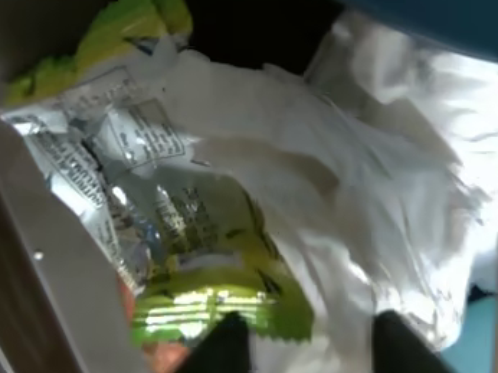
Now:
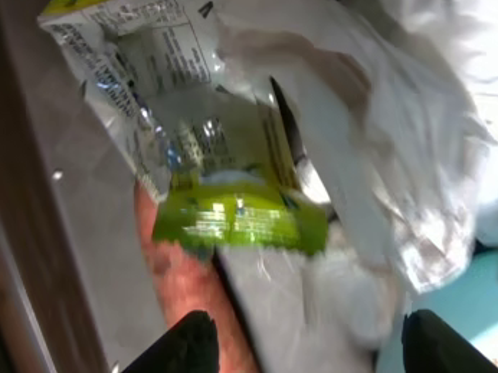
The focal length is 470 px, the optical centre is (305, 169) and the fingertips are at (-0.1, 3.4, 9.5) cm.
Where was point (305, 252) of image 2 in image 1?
[292, 337]
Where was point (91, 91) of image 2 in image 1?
[57, 182]
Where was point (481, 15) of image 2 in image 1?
[464, 71]
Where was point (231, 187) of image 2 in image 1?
[208, 276]
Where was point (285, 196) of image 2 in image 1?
[266, 277]
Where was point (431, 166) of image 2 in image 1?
[412, 252]
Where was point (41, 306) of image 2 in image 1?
out of view
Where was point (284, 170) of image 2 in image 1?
[267, 239]
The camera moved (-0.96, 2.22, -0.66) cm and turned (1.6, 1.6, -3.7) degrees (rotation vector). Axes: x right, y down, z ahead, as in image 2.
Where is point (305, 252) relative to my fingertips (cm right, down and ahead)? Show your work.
In image 1: (292, 337)
Lens distortion: small
Without the rotation = (292, 337) rotated by (-1.6, -1.6, 3.7) degrees = (267, 351)
Parallax in y = 351 - 252 = 99 px
Pixels from centre = 351 - 169 = 182 px
Depth = (focal length * move down - pixels from centre * move ahead) / parallax = (470 * 2.22 - 182 * (-0.66)) / 99 = (1043.4 - (-120.12)) / 99 = 1163.52 / 99 = 11.8 cm
Right of the camera = (x - centre x) * depth / focal length = (305 - 305) * 11.8 / 470 = 0.0 cm
Down from the camera = (y - centre y) * depth / focal length = (252 - 169) * 11.8 / 470 = 2.1 cm
From the fingertips = (right, down, depth) - fingertips = (0.0, 2.1, 11.8) - (-0.1, 3.4, 9.5) = (0.1, -1.3, 2.3) cm
Would closing now pinch that exact spot? no
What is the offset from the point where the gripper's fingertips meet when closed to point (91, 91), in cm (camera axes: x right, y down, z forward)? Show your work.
In image 1: (57, 182)
Lens distortion: small
Without the rotation = (57, 182) rotated by (-1.6, -1.6, 3.7) degrees = (39, 179)
Parallax in y = 179 - 91 = 88 px
Pixels from centre = 179 - 169 = 10 px
Depth = (focal length * move down - pixels from centre * move ahead) / parallax = (470 * 2.22 - 10 * (-0.66)) / 88 = (1043.4 - (-6.6)) / 88 = 1050 / 88 = 11.9 cm
Right of the camera = (x - centre x) * depth / focal length = (91 - 305) * 11.9 / 470 = -5.4 cm
Down from the camera = (y - centre y) * depth / focal length = (91 - 169) * 11.9 / 470 = -2.0 cm
From the fingertips = (right, down, depth) - fingertips = (-5.4, -2.0, 11.9) - (-0.1, 3.4, 9.5) = (-5.3, -5.4, 2.4) cm
Would closing now pinch that exact spot? no
